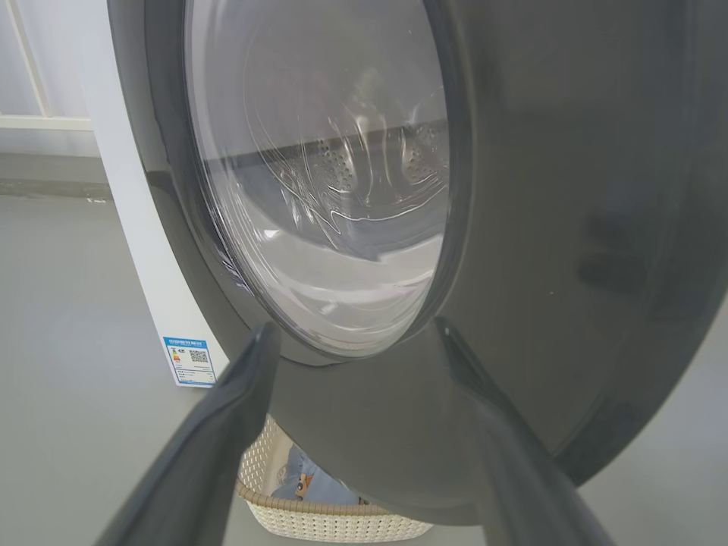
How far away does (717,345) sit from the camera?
848 millimetres

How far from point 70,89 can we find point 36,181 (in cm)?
32.6

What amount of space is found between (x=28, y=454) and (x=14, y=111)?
1047mm

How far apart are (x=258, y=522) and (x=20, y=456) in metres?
0.360

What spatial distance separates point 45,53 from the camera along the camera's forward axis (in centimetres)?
94.4

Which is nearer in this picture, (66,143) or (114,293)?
(114,293)

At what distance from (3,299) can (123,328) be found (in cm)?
31.1

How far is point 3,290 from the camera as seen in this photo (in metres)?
0.811

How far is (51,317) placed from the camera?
0.759 m

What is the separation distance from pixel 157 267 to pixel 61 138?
3.393 feet

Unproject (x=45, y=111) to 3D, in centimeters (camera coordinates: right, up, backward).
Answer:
(-91.9, 46.7, -102.9)

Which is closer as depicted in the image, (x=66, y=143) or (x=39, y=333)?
(x=39, y=333)

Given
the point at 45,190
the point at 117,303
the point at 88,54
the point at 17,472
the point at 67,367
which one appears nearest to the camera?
the point at 88,54

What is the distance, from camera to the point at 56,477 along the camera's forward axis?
497 millimetres

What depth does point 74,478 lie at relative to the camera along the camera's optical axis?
49.9cm

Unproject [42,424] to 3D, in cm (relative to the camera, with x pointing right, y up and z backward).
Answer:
(-49.3, -23.3, -55.9)

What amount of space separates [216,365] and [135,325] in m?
0.295

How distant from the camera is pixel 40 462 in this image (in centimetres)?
51.2

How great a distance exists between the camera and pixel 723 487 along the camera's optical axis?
21.98 inches

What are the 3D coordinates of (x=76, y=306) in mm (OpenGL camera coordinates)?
(-622, -73, -794)

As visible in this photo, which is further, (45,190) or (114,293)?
(45,190)

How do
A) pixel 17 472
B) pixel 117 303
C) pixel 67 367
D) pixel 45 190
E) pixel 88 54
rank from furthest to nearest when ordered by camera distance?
1. pixel 45 190
2. pixel 117 303
3. pixel 67 367
4. pixel 17 472
5. pixel 88 54

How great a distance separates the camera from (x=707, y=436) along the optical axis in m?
0.637
